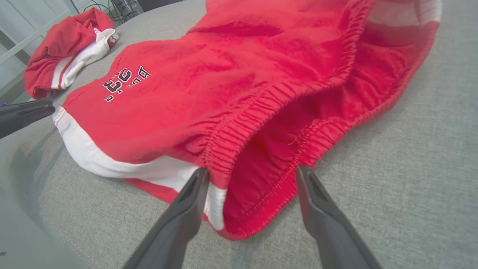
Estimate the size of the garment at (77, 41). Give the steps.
Physical size ≈ 17.5 cm
Endpoints: (26, 86), (107, 16)
Apparent size = √((107 - 26)² + (86 - 16)²) = 107 px
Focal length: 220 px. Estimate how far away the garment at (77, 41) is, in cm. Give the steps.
Depth = focal length · physical size / apparent size = 220 · 17.5 / 107 = 36.0 cm
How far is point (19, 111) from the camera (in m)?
0.228
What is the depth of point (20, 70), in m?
1.604
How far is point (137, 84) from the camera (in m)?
0.225
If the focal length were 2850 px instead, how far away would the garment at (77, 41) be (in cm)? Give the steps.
Depth = focal length · physical size / apparent size = 2850 · 17.5 / 107 = 466.1 cm
